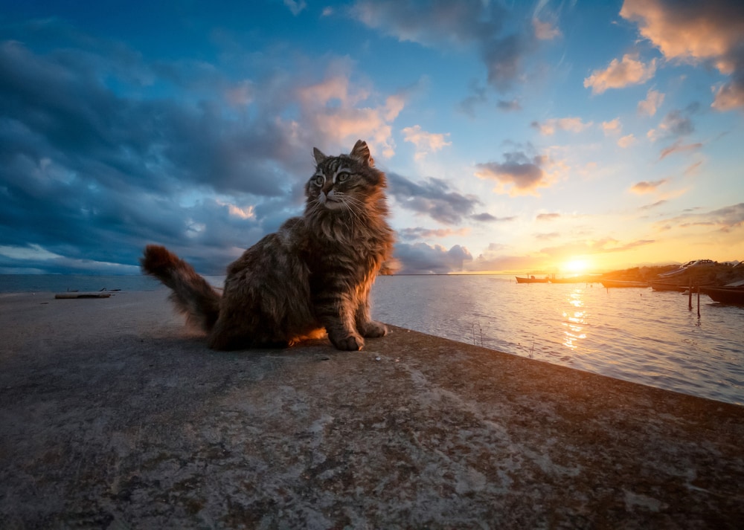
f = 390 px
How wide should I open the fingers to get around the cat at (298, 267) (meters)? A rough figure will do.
0.24
